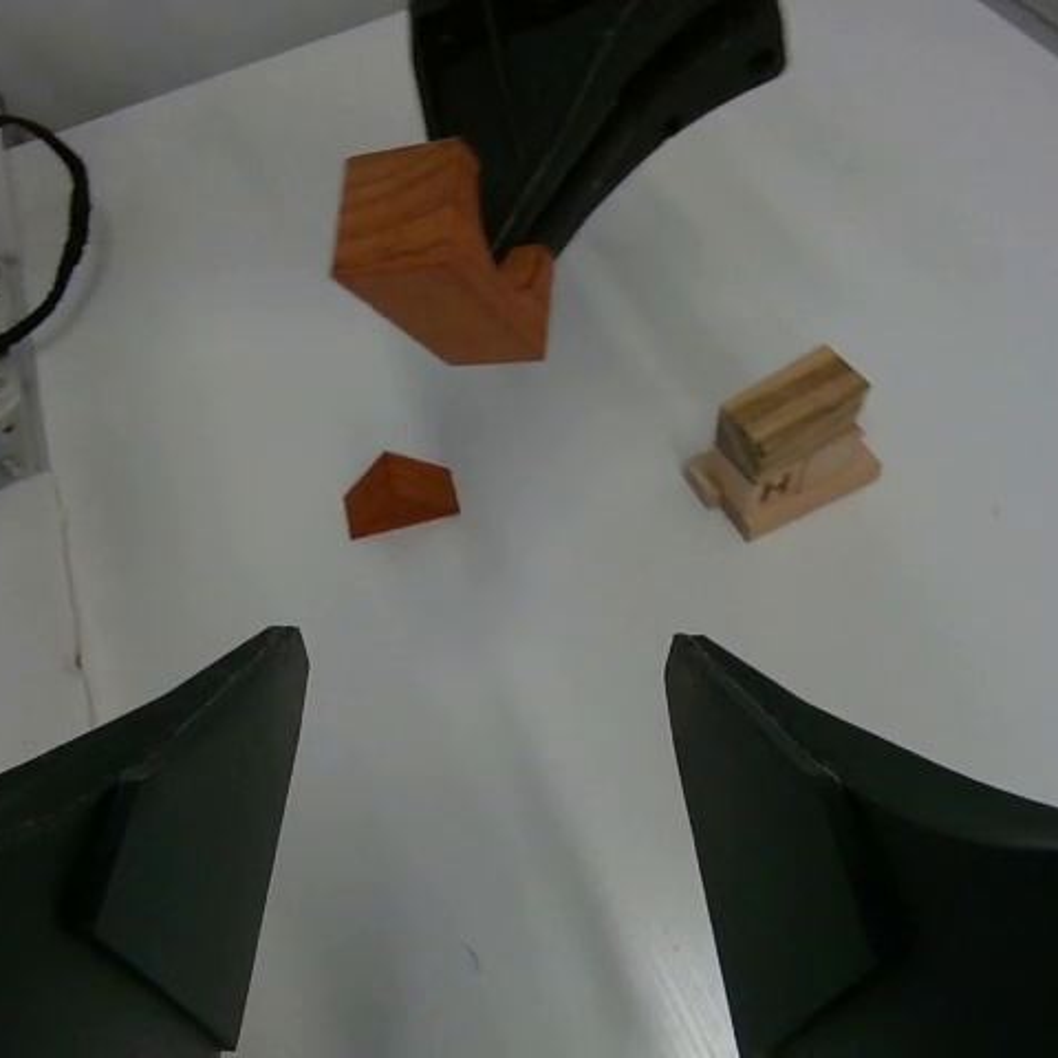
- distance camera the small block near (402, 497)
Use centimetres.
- The small block near (402, 497) sits 43.0 centimetres from the camera.
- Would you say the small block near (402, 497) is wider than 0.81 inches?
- Yes
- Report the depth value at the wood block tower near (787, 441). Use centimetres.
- Looking through the camera, the wood block tower near (787, 441) is about 36.6 centimetres away.
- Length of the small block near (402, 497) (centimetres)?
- End to end, the small block near (402, 497) spans about 5.7 centimetres.
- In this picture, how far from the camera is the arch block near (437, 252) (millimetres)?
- The depth of the arch block near (437, 252) is 183 millimetres.
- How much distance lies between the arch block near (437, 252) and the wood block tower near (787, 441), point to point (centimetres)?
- The distance from the arch block near (437, 252) to the wood block tower near (787, 441) is 22.9 centimetres.
